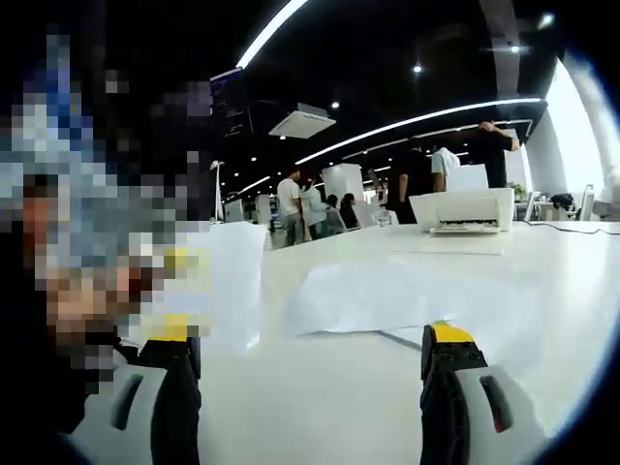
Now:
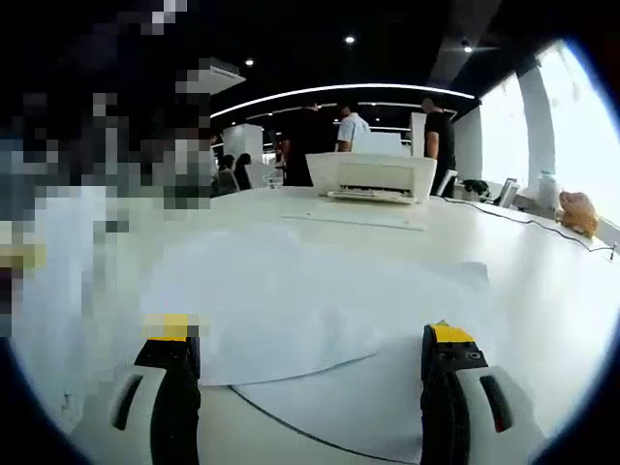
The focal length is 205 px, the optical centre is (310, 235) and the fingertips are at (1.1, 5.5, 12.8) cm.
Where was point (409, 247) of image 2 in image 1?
[490, 267]
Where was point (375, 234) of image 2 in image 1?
[466, 261]
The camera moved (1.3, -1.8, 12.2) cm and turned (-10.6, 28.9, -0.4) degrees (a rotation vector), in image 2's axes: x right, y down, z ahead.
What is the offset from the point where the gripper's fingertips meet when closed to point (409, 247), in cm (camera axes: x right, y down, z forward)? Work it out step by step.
Match in image 1: (490, 267)
Lens distortion: too large to triangulate
Estimated depth ≈ 25.2 cm
Right of the camera ≈ 13.3 cm
Down from the camera ≈ 1.6 cm
From the fingertips = (right, down, depth) - fingertips = (13.3, 1.6, 25.2) - (1.1, 5.5, 12.8) = (12.2, -3.9, 12.4) cm
Would closing now pinch that exact spot? no
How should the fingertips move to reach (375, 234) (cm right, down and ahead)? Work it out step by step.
Match in image 1: (466, 261)
Lens distortion: too large to triangulate
Estimated depth ≈ 30.5 cm
Right of the camera ≈ 10.0 cm
Down from the camera ≈ -0.2 cm
From the fingertips = (right, down, depth) - fingertips = (10.0, -0.2, 30.5) - (1.1, 5.5, 12.8) = (8.9, -5.7, 17.7) cm
Would closing now pinch that exact spot? no
